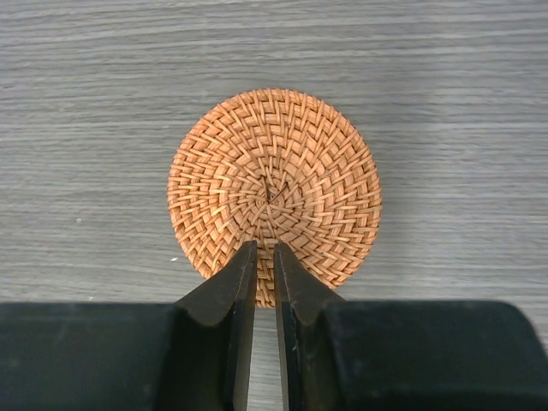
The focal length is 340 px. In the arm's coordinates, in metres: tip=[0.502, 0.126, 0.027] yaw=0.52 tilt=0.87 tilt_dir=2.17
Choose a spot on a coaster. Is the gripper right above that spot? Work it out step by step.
Coaster: at (272, 167)
Going straight down, the gripper lands at: (265, 249)
Error right in the image ≈ 0.004 m
Error up in the image ≈ 0.036 m
Image right, in the arm's axes = (cos(yaw), sin(yaw)) = (cos(0.52), sin(0.52)) = (0.868, 0.497)
Image up, in the arm's axes = (-sin(yaw), cos(yaw)) = (-0.497, 0.868)
Move = error right * image right + error up * image up = 0.004 * (0.868, 0.497) + 0.036 * (-0.497, 0.868) = (-0.014, 0.033) m
Goal = tip + move = (0.502, 0.126) + (-0.014, 0.033) = (0.488, 0.159) m
Length of the move = sqrt((-0.014)^2 + 0.033^2) = 0.036 m
Lined up (within 0.02 m)? 0.036 >= 0.02, so no
